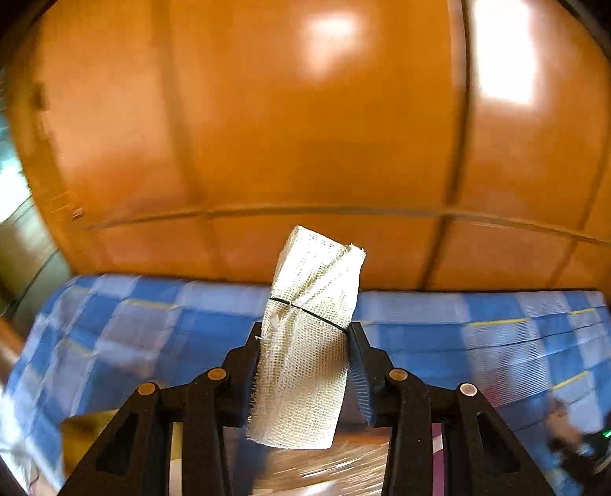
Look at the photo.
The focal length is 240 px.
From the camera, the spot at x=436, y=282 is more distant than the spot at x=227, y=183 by 7 cm.
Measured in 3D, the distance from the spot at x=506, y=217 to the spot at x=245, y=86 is 44 cm.
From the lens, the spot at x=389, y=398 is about 7 cm away.
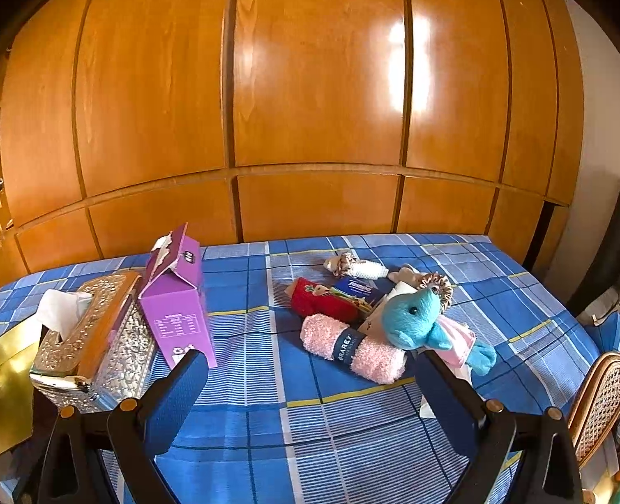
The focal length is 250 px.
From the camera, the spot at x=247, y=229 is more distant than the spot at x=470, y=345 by 34 cm.
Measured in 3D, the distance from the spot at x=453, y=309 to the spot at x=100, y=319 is 48 cm.
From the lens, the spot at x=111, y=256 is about 50 cm away.
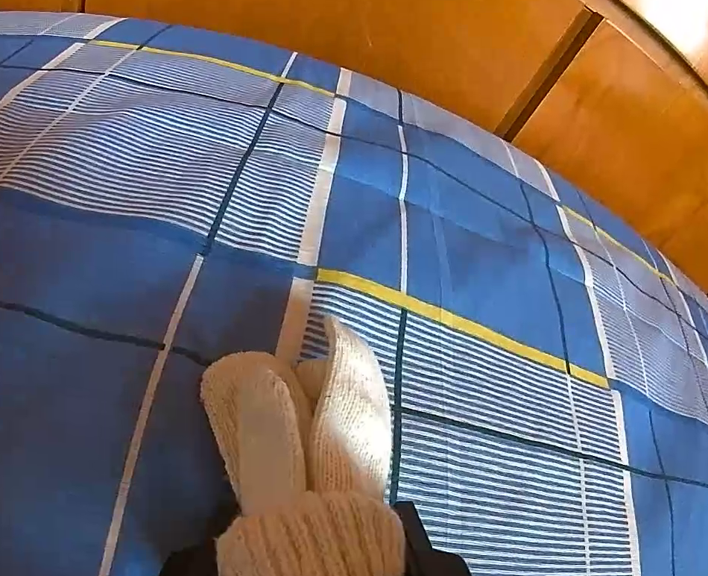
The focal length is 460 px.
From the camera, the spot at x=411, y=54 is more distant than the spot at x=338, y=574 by 26 cm.
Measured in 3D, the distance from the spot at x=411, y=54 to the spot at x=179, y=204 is 26 cm.
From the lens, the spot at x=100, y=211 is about 16 cm away.
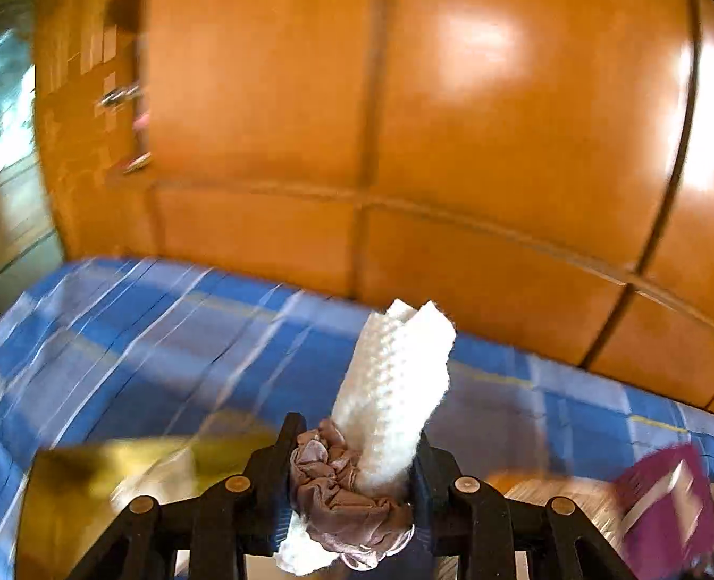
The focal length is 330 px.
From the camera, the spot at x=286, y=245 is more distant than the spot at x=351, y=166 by 9 cm.
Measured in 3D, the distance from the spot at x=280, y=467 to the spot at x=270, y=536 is 2 cm.
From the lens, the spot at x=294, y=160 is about 40 cm away.
